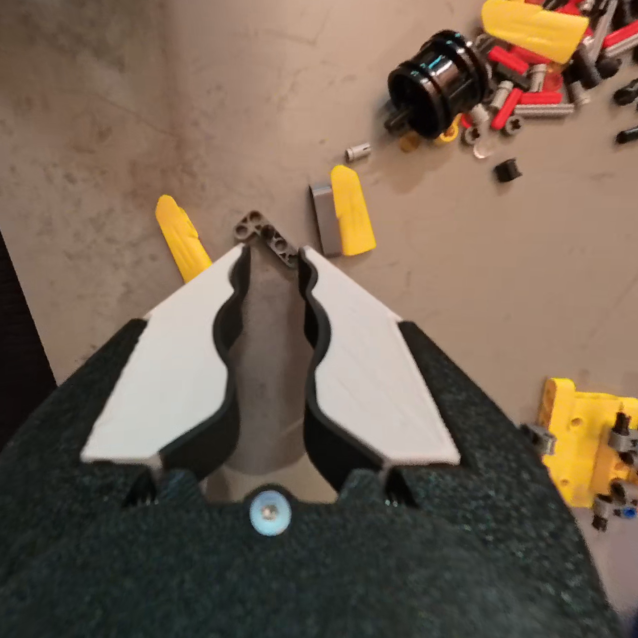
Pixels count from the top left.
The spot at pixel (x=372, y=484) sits 6.3 centimeters from the camera.
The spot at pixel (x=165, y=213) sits 14.4 centimeters from the camera.
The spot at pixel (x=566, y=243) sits 17.1 centimeters from the camera.
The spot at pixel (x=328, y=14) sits 13.5 centimeters from the camera.
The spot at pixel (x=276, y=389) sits 17.9 centimeters from the camera.
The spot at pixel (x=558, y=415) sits 18.5 centimeters from the camera.
